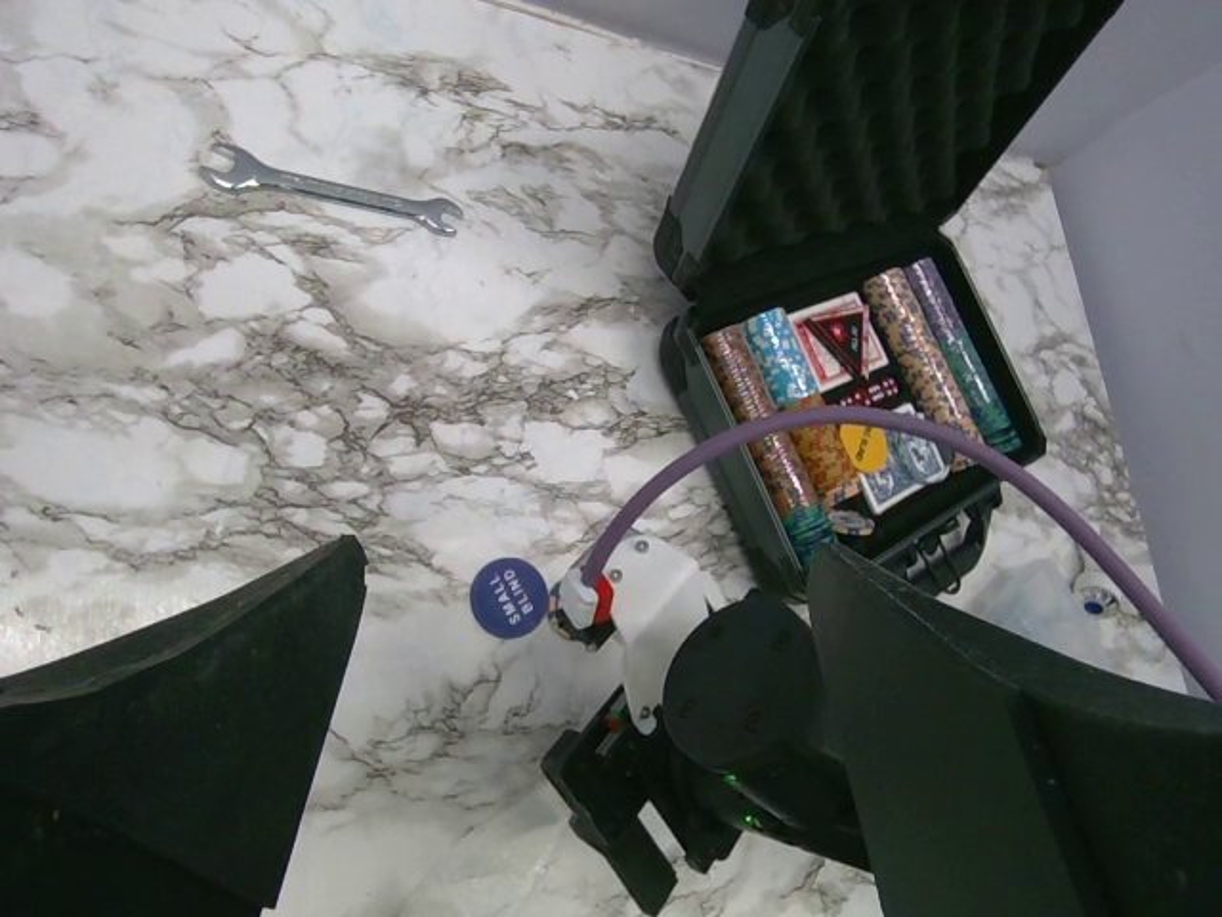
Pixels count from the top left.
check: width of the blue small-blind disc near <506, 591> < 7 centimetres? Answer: Yes
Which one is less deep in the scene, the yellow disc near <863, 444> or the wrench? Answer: The wrench
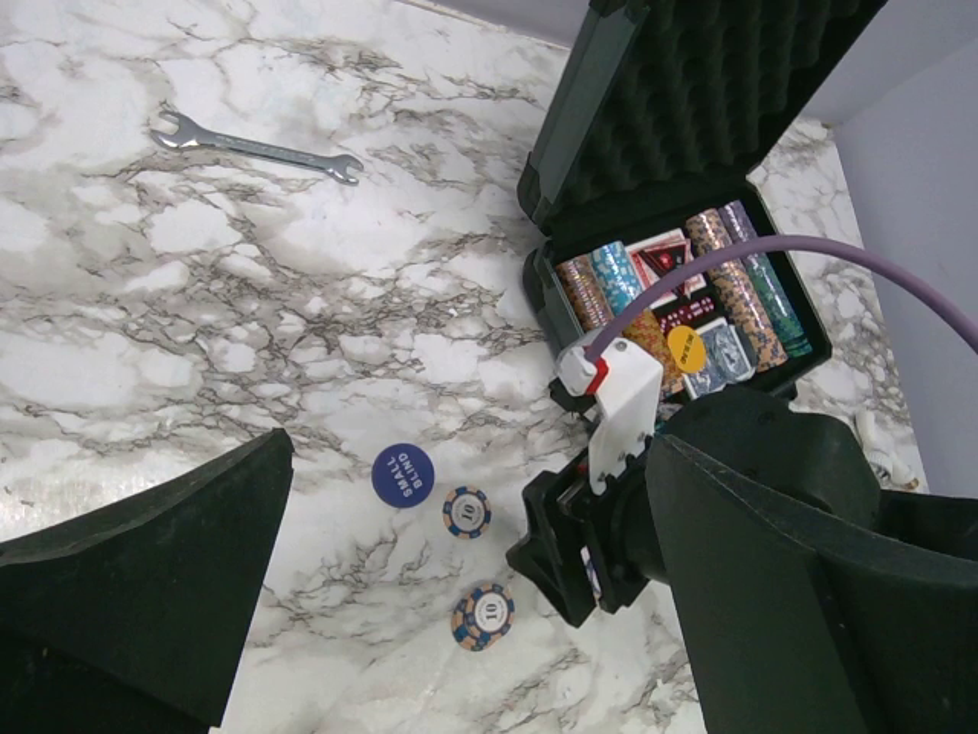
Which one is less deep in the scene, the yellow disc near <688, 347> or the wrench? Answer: The wrench
